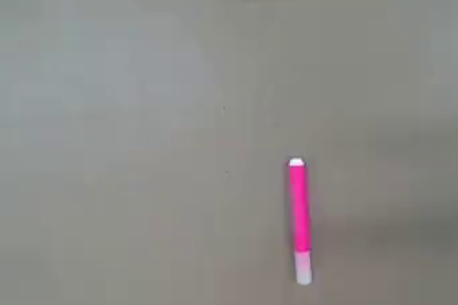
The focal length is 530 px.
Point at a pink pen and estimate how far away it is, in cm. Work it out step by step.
Location: (298, 221)
Edges: (296, 158), (303, 283)
Span in the image = √((303 - 296)² + (283 - 158)²) = 125 px
Physical span ≈ 13.3 cm
Distance from the camera = focal length · physical span / span in the image = 530 · 13.3 / 125 = 56.4 cm
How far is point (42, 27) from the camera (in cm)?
51.6
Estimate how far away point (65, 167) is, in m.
0.55
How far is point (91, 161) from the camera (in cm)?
54.5
